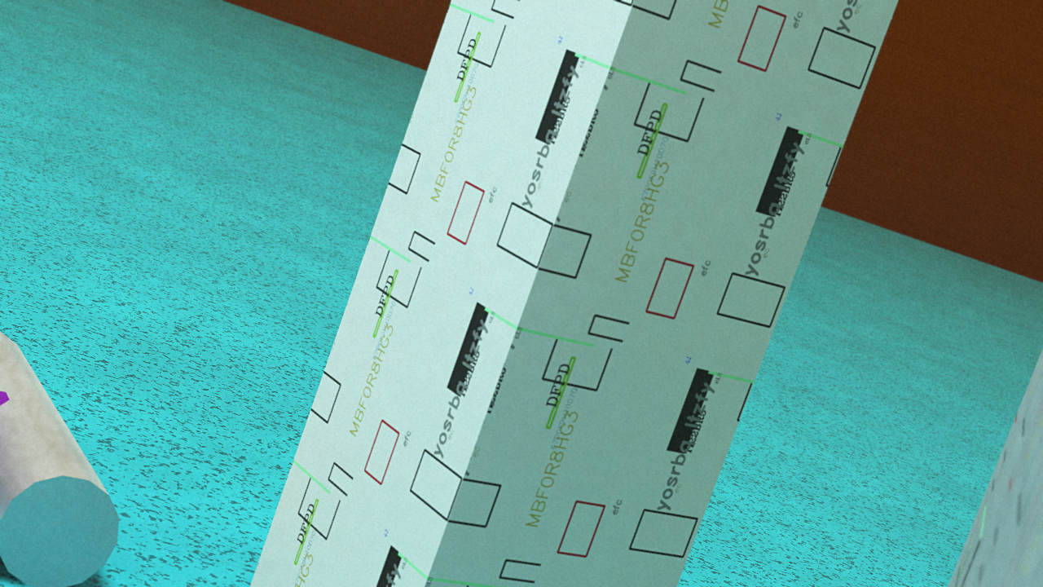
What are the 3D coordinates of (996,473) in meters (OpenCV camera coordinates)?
(0.081, 0.030, 0.340)

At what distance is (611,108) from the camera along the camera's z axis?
411mm

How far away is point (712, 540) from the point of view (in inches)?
27.62

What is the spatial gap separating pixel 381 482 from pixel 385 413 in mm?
15

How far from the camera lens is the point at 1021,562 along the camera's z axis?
0.638 ft

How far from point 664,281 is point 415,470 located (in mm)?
68

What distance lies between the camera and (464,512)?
423 millimetres

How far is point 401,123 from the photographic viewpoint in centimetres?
186.2

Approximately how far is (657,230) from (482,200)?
0.127 feet

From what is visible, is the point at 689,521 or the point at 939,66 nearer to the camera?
the point at 689,521

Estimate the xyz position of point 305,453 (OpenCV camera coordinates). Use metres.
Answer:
(-0.051, 0.038, 0.473)

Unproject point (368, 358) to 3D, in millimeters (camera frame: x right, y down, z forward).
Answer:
(-35, 15, 459)

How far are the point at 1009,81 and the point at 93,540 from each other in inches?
103.86

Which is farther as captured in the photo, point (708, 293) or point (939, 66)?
point (939, 66)

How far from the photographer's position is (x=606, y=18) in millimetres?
411

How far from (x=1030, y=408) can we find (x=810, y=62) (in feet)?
0.473

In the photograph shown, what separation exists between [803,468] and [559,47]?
500 millimetres

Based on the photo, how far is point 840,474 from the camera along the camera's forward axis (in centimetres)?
90.9

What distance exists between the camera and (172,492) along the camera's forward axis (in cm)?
54.1

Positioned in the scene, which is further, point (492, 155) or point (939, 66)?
point (939, 66)

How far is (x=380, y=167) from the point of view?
4.775 ft
